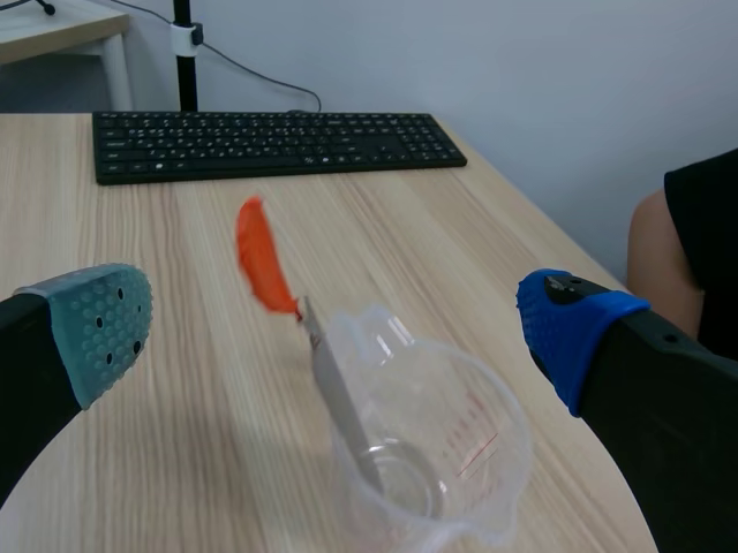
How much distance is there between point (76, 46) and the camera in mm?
700

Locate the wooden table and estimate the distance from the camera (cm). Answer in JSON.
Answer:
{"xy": [173, 255], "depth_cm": 36.4}

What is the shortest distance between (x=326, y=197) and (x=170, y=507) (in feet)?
1.03

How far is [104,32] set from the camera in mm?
702

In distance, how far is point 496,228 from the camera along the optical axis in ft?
1.60

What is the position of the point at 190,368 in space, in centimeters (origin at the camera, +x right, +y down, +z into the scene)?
(-12.1, 6.2, 29.4)

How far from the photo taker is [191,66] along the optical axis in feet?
1.81

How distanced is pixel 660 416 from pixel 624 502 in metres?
0.27

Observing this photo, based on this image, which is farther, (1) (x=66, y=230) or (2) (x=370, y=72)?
(2) (x=370, y=72)

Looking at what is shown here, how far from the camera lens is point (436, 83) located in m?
0.66

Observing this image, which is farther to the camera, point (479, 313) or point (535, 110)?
point (535, 110)

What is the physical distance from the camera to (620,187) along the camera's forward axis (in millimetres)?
662

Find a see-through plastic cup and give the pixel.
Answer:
(438, 471)

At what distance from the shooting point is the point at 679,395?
0.223 feet

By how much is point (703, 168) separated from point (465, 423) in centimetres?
42.8

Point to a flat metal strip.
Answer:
(330, 380)

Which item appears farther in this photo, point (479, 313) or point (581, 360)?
point (479, 313)

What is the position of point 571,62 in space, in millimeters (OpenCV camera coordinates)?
(258, -280, 590)

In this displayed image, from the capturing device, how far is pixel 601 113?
0.61m

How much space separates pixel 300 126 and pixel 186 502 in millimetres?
421
